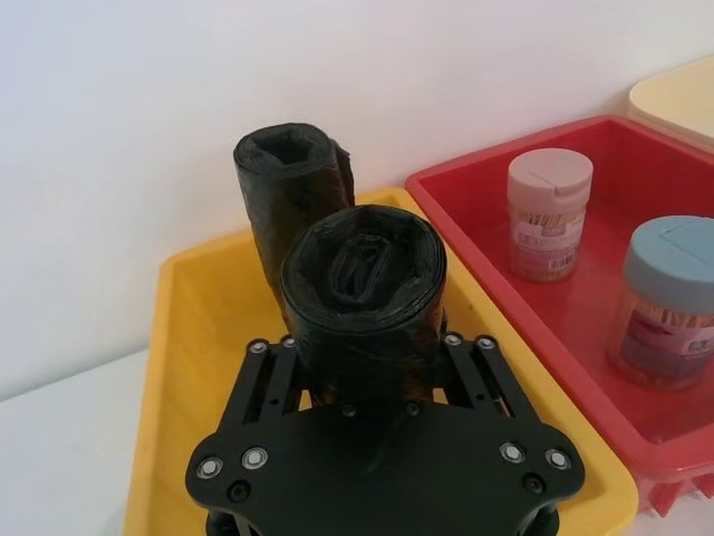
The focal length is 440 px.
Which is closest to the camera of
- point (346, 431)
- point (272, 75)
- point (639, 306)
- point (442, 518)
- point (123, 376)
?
point (442, 518)

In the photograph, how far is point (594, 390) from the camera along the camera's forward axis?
0.577 ft

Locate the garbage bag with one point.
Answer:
[363, 286]

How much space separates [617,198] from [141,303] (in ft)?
1.250

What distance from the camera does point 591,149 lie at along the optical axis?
1.154 ft

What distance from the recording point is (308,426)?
0.113m

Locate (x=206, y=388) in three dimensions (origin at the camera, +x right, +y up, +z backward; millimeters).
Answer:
(-95, -76, -280)

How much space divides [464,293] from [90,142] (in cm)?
22.8

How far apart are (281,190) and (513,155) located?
0.240 meters

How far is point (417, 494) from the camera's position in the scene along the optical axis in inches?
3.74

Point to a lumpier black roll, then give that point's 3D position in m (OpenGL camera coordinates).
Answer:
(289, 178), at (-0.025, 0.035, -0.169)

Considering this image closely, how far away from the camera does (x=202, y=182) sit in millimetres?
288

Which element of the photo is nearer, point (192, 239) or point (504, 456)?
point (504, 456)

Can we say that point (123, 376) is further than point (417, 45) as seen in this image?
Yes

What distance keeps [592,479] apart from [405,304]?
0.332 feet

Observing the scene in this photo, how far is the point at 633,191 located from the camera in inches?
13.26

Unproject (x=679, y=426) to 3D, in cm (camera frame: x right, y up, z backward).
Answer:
(16.8, -8.1, -22.5)

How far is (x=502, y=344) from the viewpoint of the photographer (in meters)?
0.197

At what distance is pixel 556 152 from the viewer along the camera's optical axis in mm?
291
